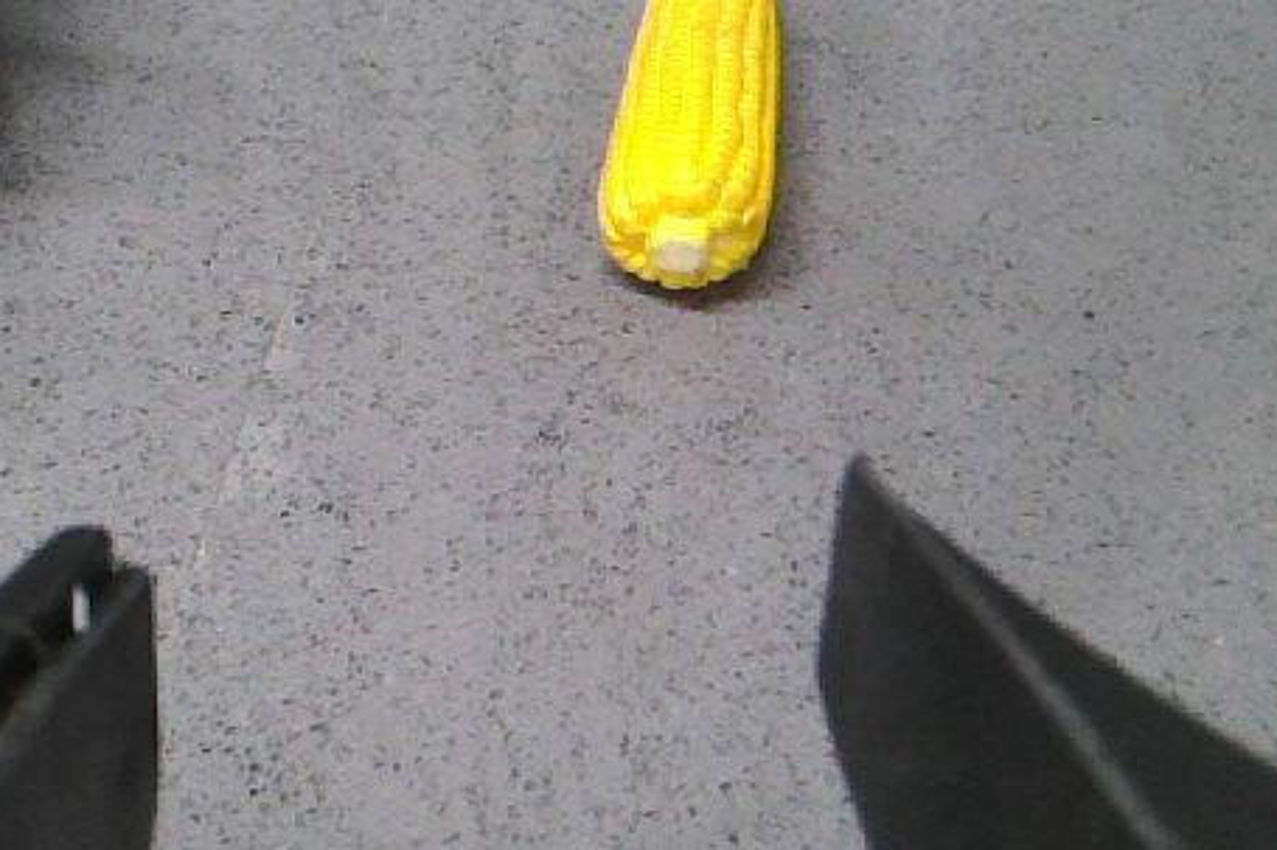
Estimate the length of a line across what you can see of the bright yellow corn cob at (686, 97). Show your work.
Physical size ≈ 4.6 cm
Endpoints: (627, 84), (775, 117)
Size in pixels = sqrt((775 - 627)^2 + (117 - 84)^2) = 152 px
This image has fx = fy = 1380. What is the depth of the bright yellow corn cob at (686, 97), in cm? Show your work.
Distance = focal length * physical size / size in pixels = 1380 * 4.6 / 152 = 41.8 cm
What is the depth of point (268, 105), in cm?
48.0
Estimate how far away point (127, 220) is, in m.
0.44
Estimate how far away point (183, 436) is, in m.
0.38
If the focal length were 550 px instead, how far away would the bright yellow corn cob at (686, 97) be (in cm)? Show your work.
Distance = focal length * physical size / size in pixels = 550 * 4.6 / 152 = 16.6 cm
